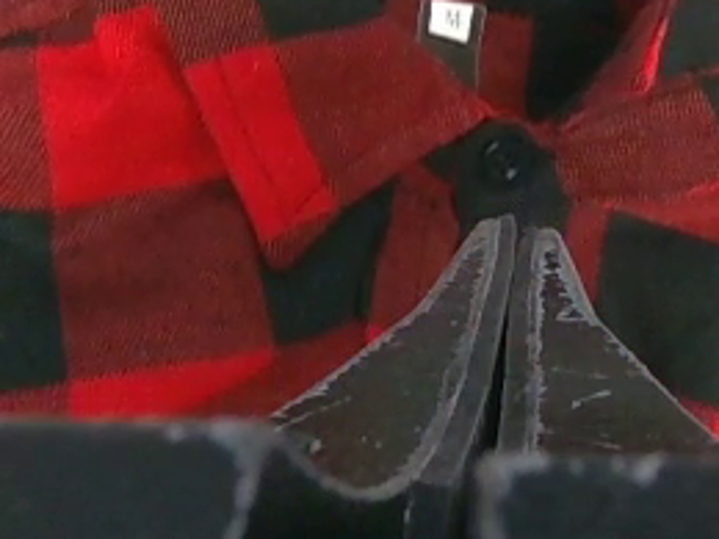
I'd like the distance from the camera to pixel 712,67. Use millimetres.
227 millimetres

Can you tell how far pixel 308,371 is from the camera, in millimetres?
230 millimetres

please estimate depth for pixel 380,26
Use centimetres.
22.3 centimetres

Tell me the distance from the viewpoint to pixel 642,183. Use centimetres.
24.3 centimetres

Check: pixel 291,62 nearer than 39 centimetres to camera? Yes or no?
yes

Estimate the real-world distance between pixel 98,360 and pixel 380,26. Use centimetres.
8.4 centimetres

